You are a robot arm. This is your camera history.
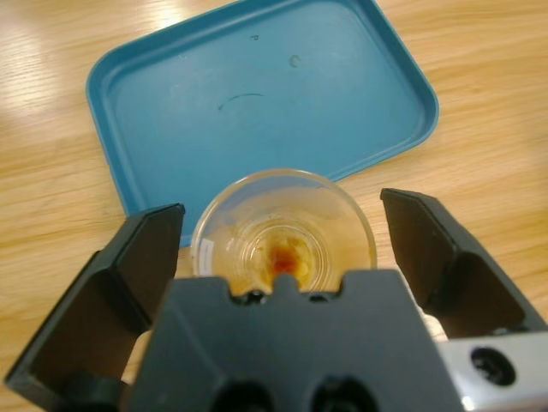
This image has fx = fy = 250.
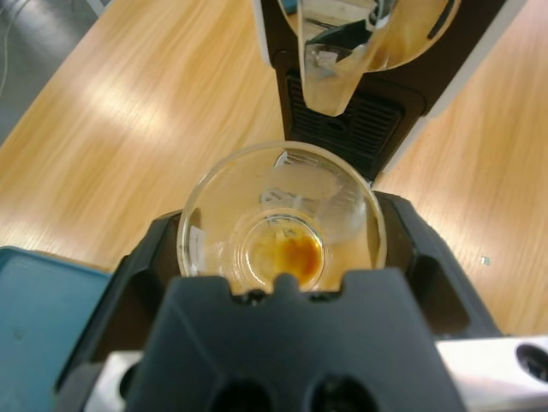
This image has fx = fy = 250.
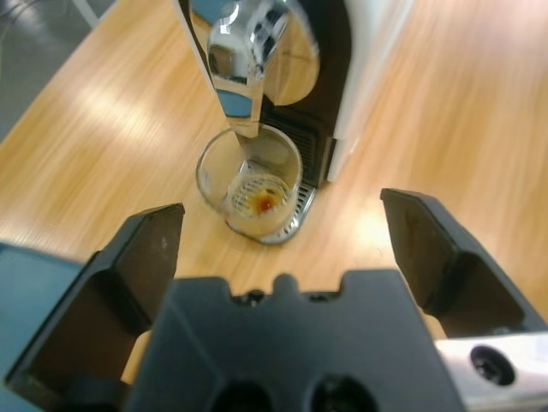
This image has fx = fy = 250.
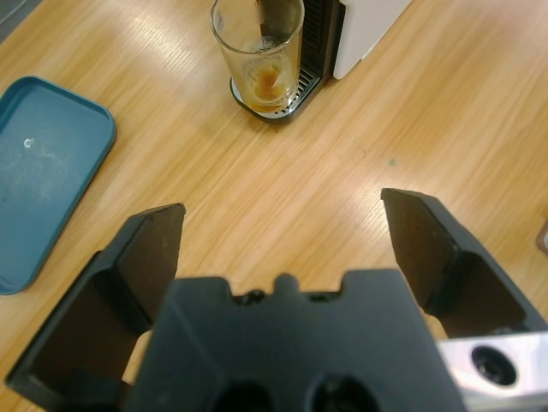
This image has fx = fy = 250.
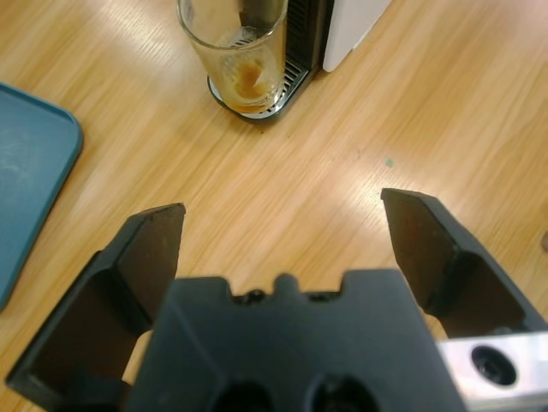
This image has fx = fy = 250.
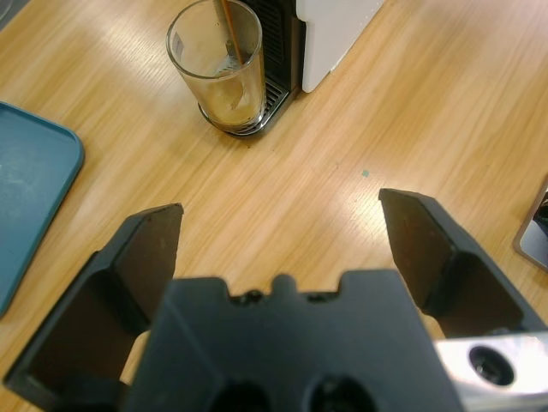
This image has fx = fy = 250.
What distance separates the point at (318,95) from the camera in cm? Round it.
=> 30 centimeters
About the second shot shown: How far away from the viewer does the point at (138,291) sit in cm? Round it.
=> 8 centimeters
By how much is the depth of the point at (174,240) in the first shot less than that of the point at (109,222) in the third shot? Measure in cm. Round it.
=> 18 centimeters
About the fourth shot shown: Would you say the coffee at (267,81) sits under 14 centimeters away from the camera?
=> No
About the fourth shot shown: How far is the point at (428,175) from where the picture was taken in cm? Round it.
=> 28 centimeters
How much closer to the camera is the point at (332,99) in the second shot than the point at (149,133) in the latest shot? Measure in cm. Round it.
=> 19 centimeters
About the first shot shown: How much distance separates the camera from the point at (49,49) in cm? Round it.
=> 21 centimeters
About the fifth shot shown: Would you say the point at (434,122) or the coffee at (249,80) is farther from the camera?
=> The point at (434,122)
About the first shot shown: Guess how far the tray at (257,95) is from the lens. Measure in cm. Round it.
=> 20 centimeters
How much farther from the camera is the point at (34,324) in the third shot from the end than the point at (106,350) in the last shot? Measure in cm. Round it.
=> 20 centimeters
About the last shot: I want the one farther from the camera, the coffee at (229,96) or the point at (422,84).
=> The point at (422,84)
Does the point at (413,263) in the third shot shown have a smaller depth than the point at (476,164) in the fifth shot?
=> Yes
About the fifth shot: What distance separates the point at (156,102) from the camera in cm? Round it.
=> 27 centimeters
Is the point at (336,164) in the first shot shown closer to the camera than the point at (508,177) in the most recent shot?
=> Yes
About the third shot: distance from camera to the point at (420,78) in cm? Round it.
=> 31 centimeters
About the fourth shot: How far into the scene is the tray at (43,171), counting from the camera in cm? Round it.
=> 30 centimeters
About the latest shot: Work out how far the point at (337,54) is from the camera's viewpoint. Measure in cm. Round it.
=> 29 centimeters
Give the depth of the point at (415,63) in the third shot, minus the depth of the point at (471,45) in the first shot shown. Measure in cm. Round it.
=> 11 centimeters
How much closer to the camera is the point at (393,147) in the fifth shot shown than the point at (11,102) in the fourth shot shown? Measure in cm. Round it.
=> 5 centimeters
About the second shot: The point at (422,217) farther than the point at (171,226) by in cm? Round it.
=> 13 centimeters
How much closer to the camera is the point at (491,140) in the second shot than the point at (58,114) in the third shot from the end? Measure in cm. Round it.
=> 6 centimeters
